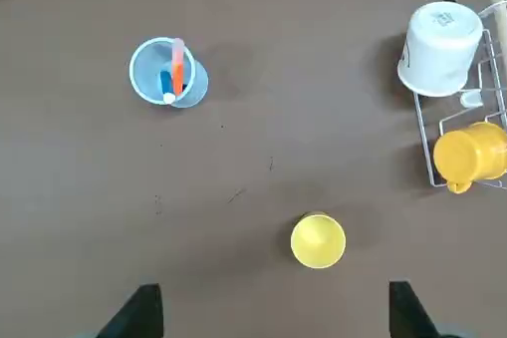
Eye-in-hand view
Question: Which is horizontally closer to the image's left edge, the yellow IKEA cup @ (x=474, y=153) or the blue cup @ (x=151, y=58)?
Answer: The blue cup.

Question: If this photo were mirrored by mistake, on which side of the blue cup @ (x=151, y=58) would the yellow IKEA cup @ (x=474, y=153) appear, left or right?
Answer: Left.

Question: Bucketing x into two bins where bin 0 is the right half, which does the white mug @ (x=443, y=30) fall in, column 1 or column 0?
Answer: Column 0.

